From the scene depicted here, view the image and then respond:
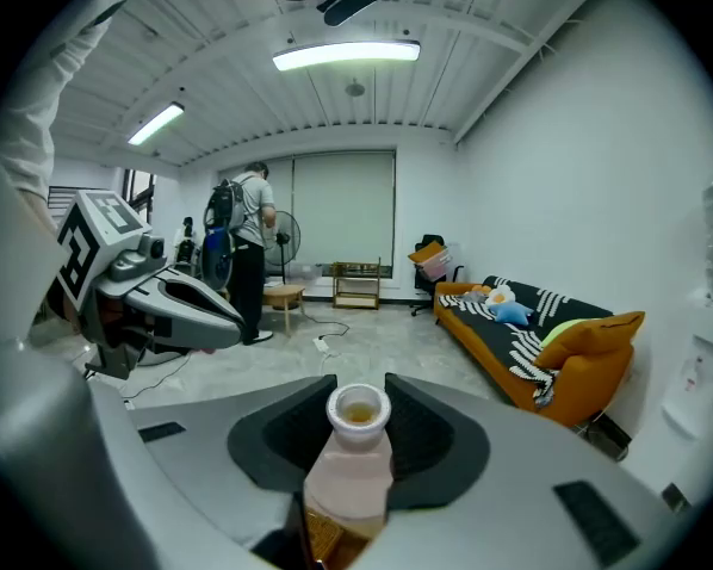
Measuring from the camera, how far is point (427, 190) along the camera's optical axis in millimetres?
2596

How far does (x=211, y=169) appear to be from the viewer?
2696mm

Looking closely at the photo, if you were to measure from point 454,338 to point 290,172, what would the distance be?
3.665 m

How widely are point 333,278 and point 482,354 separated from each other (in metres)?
2.308

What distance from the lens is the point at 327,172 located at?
281.8cm

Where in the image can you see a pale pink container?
(354,465)

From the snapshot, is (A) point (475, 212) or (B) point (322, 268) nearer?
(A) point (475, 212)

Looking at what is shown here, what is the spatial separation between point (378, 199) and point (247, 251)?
2254mm

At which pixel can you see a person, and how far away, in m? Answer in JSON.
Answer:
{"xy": [253, 233], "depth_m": 1.368}

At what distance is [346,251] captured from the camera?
9.921 ft

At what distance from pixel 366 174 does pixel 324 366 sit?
294.0 cm

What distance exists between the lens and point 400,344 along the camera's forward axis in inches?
66.89

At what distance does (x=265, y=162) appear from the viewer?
285.4 centimetres

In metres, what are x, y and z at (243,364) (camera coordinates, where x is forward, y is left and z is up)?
(1.271, 0.921, -0.647)

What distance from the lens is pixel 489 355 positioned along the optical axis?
0.903m

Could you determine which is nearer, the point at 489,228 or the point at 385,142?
the point at 489,228

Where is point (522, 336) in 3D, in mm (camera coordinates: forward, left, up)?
(871, -1064, -342)

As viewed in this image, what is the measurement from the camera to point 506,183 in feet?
4.838

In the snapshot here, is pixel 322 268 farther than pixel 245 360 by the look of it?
Yes
